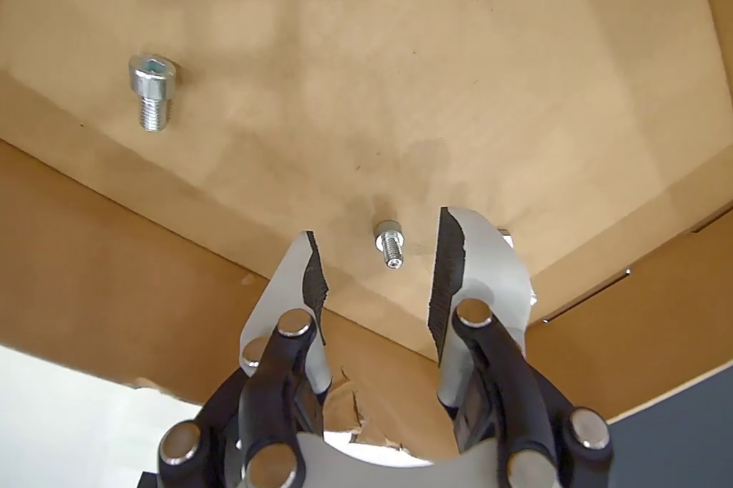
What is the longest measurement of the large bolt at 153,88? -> It comes to about 2.3 cm.
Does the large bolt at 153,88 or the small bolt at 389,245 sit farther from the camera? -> The small bolt sits farther back.
